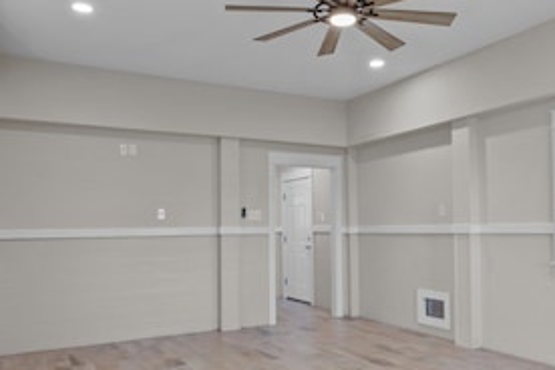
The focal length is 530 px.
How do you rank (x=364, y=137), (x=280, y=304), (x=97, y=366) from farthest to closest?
(x=280, y=304), (x=364, y=137), (x=97, y=366)

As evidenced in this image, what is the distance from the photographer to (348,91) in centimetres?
591

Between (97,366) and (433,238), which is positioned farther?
(433,238)

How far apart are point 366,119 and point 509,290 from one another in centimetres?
253

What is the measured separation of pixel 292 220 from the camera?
8393 millimetres

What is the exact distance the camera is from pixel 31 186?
16.6 feet

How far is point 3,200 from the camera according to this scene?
4.94 metres

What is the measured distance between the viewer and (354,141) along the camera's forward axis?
621 cm

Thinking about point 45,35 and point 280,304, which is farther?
point 280,304

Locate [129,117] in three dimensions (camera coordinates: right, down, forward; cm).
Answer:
(-139, -63, 528)

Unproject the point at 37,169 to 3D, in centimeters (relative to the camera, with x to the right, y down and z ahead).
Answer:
(-219, -11, 510)

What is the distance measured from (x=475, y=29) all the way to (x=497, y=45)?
1.31 ft

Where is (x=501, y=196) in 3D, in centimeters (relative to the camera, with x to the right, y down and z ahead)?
(201, 11, 450)

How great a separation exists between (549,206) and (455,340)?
61.0 inches

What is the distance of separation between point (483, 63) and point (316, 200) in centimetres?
361

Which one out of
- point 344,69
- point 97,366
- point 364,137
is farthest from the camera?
point 364,137

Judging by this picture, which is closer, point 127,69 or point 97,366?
point 97,366

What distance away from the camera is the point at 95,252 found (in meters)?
5.25

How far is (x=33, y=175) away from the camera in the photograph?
16.6 feet

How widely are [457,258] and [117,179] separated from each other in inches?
134

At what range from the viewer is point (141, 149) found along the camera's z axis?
218 inches

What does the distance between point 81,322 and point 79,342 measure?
187mm

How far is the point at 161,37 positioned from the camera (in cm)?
436
